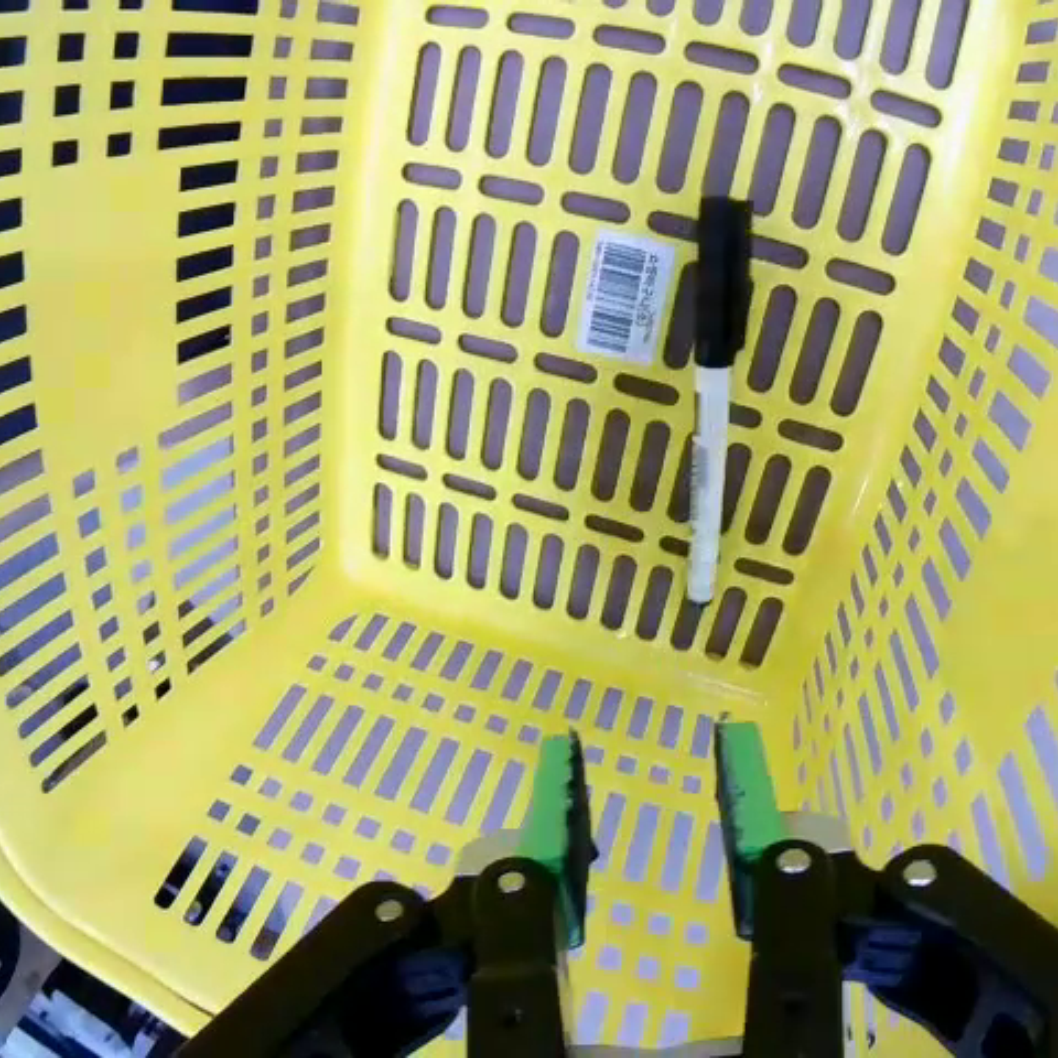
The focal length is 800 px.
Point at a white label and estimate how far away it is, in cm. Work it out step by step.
Pixel: (631, 270)
Edge pixels: (584, 292), (663, 304)
Size in pixels = √((663 - 584)² + (304 - 292)²) = 80 px
Physical size ≈ 2.5 cm
Distance = focal length × physical size / size in pixels = 800 × 2.5 / 80 = 25.0 cm
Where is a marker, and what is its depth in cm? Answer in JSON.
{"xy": [724, 225], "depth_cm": 21.1}
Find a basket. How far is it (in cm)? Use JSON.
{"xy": [298, 497], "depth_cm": 27.1}
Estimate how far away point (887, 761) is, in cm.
19.2
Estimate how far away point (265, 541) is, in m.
0.258
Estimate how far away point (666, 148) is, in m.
0.217
